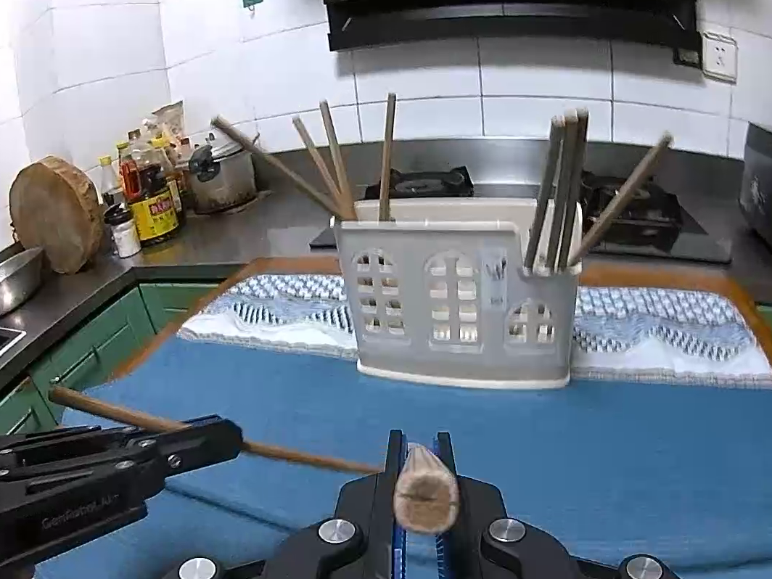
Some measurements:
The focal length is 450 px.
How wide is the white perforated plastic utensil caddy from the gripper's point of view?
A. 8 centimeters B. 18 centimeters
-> B. 18 centimeters
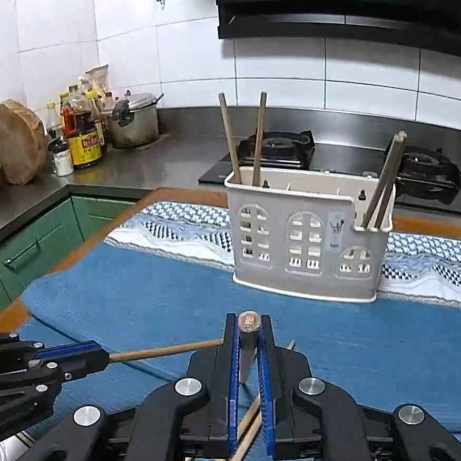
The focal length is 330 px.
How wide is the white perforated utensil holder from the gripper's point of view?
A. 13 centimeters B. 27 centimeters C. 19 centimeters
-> C. 19 centimeters
